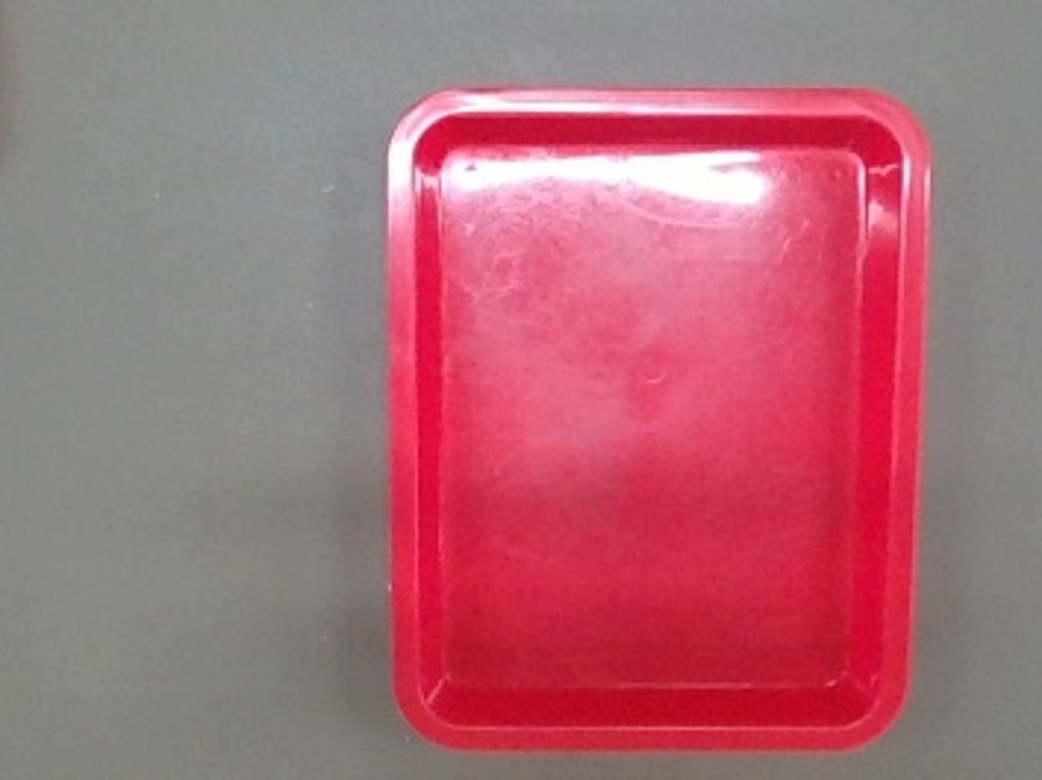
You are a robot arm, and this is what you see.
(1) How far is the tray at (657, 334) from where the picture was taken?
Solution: It's 587 mm away.
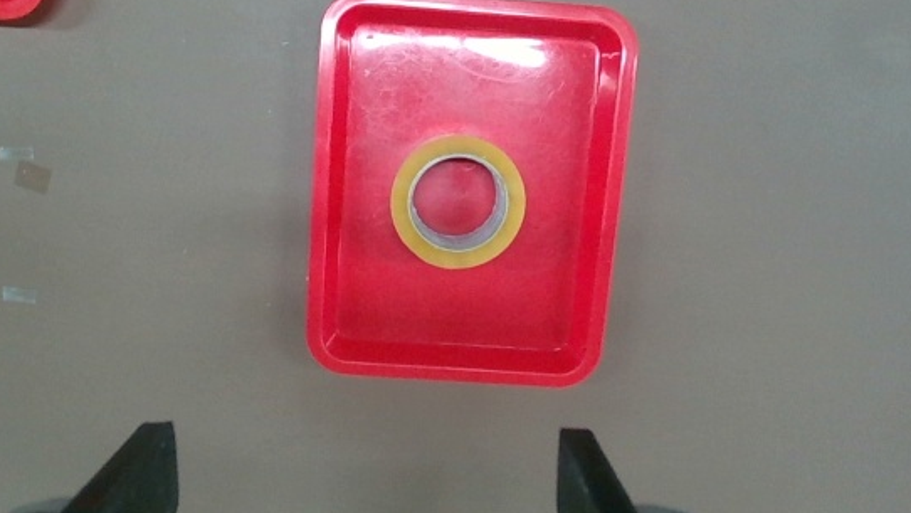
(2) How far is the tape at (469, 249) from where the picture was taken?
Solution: It's 555 mm away.
